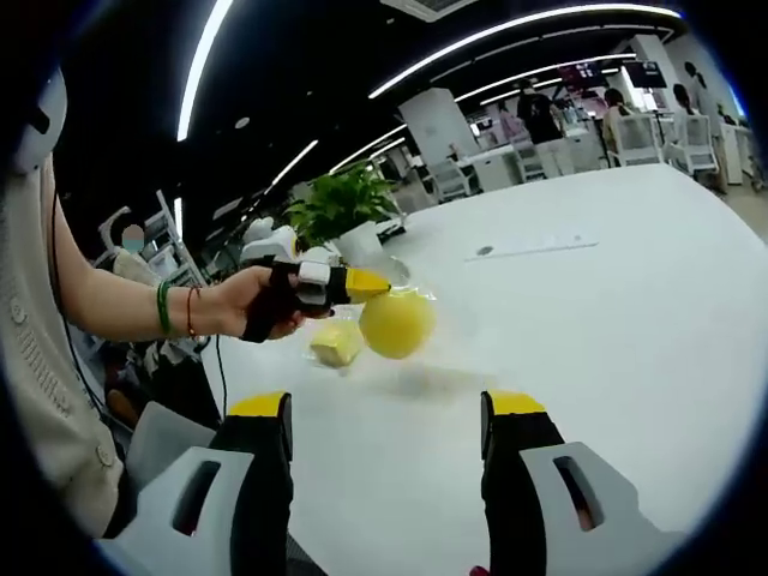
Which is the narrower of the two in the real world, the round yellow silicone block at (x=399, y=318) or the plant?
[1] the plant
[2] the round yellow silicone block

2

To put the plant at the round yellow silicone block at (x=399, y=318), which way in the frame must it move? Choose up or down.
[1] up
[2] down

2

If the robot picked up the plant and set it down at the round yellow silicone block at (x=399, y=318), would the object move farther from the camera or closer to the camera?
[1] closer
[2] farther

1

